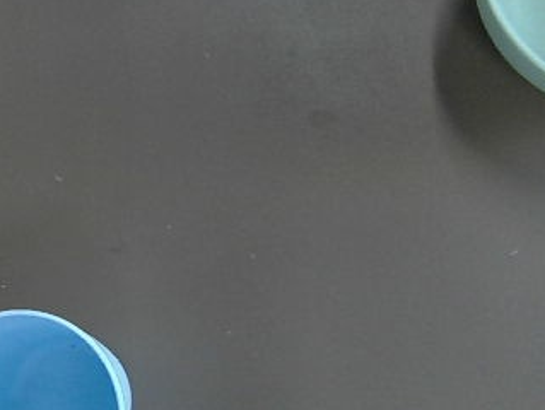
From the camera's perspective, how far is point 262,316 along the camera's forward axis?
357mm

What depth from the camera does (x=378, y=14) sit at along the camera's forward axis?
0.382 m

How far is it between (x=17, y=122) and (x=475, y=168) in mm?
215

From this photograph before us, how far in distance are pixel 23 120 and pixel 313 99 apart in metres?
0.139

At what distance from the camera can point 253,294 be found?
359 mm

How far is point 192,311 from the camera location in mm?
357

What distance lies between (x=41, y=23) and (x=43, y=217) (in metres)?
0.097

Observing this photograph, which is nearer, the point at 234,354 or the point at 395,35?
the point at 234,354

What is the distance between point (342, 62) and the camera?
14.88 inches

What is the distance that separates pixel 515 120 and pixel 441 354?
0.112m

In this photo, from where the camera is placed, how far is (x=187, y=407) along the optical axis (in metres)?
0.350

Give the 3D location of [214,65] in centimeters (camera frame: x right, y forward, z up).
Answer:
(-2.8, 37.6, 6.7)

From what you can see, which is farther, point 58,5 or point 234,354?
point 58,5

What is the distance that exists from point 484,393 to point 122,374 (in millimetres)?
156

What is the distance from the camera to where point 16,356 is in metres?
0.336

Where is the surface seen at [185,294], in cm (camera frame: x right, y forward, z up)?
(-4.0, 35.8, -4.1)

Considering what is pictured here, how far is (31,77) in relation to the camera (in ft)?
1.224

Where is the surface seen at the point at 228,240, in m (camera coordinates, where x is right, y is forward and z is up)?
(-0.020, 0.363, -0.016)

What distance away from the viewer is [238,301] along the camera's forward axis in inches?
14.10

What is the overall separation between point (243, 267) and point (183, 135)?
6.8 centimetres
